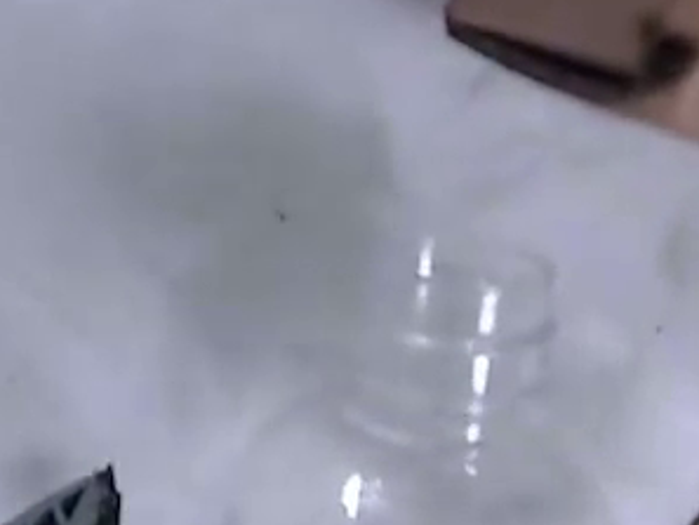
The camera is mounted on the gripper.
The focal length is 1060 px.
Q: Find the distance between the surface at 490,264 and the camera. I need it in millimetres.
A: 129 mm
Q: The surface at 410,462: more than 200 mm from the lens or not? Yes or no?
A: no
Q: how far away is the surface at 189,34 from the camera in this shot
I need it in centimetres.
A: 11.8 cm
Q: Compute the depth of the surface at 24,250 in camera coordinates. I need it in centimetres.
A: 12.1 cm
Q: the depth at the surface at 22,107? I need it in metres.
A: 0.117 m
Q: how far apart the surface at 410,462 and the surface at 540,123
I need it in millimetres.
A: 42 mm
